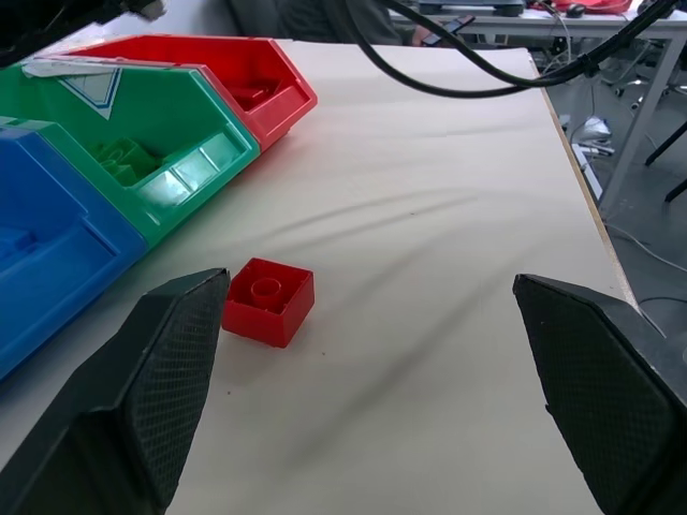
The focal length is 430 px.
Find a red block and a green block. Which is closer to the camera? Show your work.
Red block: at (271, 299), depth ≈ 17.7 cm
Green block: at (173, 144), depth ≈ 28.5 cm
Comparison: 17.7 < 28.5
Answer: red block
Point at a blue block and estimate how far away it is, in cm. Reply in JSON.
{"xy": [68, 244], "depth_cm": 16.8}
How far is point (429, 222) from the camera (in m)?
0.26
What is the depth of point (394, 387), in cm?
16.2
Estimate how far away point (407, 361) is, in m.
0.17
